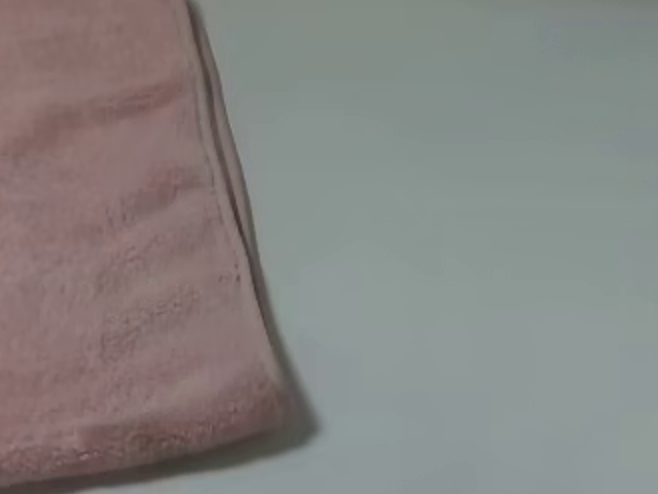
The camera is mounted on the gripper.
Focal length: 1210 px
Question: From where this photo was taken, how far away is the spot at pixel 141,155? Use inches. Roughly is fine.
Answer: 22in

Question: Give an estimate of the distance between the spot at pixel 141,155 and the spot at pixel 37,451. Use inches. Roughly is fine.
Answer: 6in

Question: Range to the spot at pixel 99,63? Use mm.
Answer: 601mm

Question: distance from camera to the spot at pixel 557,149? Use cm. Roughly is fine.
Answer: 59cm

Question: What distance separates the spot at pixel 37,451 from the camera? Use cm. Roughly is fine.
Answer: 43cm

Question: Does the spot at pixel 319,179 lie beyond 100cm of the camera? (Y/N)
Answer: N

